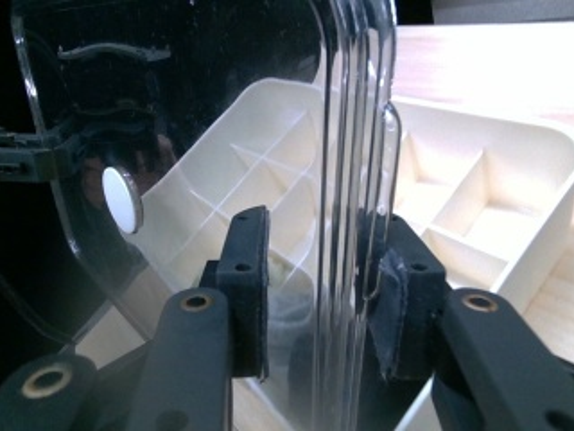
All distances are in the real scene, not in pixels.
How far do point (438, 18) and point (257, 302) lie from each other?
179.9 centimetres

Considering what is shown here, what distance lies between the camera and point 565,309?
21.6 cm

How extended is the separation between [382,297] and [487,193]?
0.218 meters

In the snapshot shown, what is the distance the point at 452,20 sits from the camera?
59.15 inches

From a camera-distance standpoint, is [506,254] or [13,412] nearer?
[13,412]

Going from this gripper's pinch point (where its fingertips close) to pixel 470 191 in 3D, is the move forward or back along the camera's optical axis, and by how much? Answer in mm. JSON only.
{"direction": "forward", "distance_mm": 139}

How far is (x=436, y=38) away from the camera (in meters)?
0.417

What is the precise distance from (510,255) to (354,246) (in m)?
0.204

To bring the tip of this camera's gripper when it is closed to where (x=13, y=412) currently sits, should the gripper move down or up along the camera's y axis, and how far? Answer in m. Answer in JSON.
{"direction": "down", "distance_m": 0.020}

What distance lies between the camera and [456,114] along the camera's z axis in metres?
0.240

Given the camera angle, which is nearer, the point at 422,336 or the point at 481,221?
the point at 422,336

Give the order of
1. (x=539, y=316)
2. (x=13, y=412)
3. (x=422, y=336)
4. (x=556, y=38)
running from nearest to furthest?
(x=13, y=412) → (x=422, y=336) → (x=539, y=316) → (x=556, y=38)

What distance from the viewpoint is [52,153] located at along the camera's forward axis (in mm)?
282

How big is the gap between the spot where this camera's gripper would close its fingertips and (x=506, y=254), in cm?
18.8

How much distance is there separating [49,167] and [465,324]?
30.4 centimetres

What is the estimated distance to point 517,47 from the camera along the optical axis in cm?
35.2

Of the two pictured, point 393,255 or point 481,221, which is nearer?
point 393,255

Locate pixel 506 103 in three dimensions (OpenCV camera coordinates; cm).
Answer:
(18.0, -9.2, 32.1)

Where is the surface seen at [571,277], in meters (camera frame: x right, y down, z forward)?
(0.162, 0.035, 0.224)

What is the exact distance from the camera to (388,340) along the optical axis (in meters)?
0.078

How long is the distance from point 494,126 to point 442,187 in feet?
0.253

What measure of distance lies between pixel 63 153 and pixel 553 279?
1.104 ft

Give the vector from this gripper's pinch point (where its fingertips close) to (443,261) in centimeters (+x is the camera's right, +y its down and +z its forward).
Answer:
(9.3, 2.3, 13.5)

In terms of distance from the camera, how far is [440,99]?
36.1cm

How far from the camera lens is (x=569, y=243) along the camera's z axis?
23.6 cm

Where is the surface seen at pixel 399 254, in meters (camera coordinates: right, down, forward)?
(0.023, 0.008, 0.080)

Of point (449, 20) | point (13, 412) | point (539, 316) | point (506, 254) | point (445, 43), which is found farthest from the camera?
point (449, 20)
